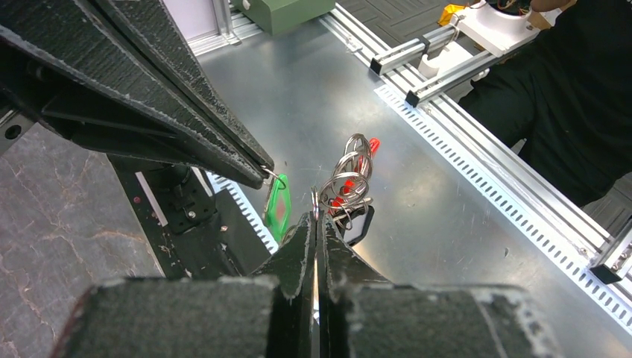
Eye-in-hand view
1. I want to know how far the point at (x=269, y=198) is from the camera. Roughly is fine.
Measured from the camera, the point at (x=269, y=198) is 6 in away.
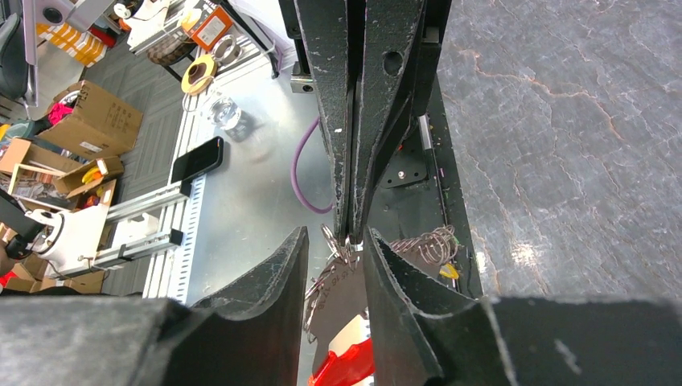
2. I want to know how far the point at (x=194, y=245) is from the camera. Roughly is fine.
Measured from the camera, the point at (x=194, y=245) is 26 in away.
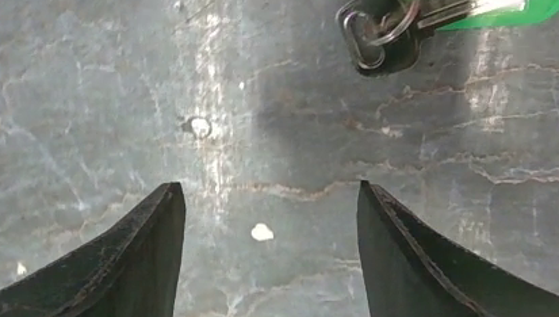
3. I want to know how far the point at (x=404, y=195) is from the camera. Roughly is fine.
Measured from the camera, the point at (x=404, y=195) is 7 in away.
